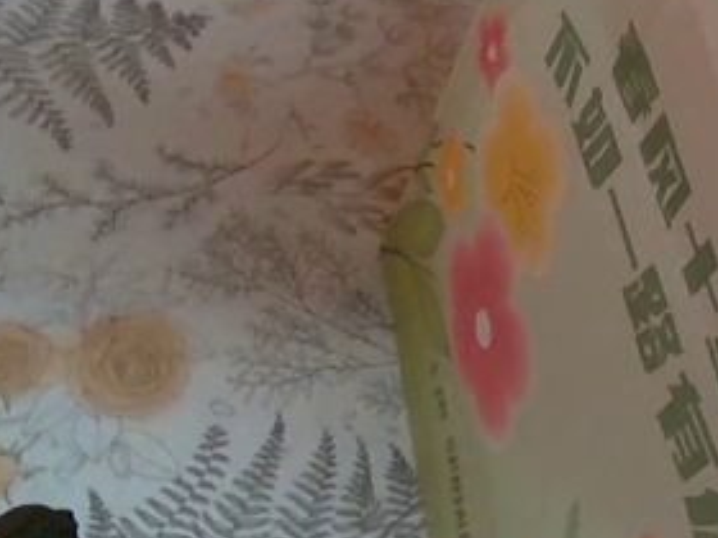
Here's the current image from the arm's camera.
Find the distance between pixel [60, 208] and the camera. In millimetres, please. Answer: 400 mm.
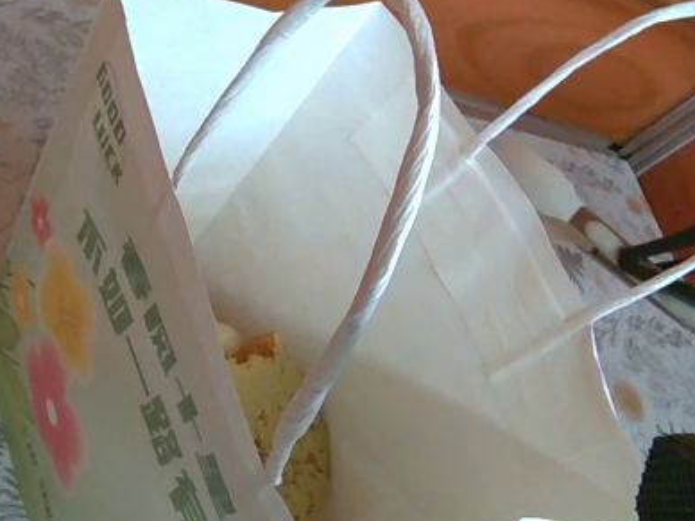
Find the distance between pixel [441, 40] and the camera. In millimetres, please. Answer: 747 mm.
